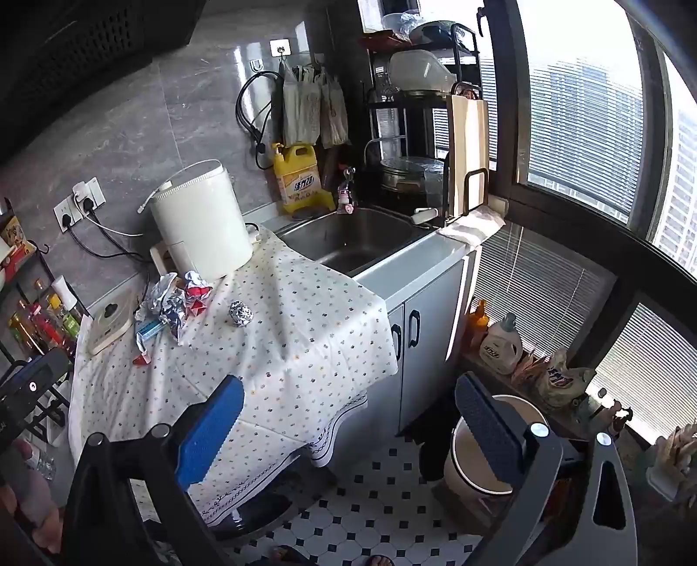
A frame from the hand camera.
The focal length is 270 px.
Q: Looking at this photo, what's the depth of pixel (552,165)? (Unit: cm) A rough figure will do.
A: Its depth is about 50 cm.
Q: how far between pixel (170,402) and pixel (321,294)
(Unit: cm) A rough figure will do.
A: approx 34 cm
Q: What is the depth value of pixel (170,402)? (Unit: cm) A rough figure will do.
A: Close to 35 cm.
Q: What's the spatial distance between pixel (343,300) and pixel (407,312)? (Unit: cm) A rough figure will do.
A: Approximately 17 cm.
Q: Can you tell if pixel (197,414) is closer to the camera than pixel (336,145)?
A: Yes.
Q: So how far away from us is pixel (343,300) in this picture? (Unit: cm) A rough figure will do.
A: Its depth is about 48 cm.
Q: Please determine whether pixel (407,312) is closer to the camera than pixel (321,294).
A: No.
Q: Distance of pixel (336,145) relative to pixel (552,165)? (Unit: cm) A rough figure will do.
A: About 68 cm, straight-line.
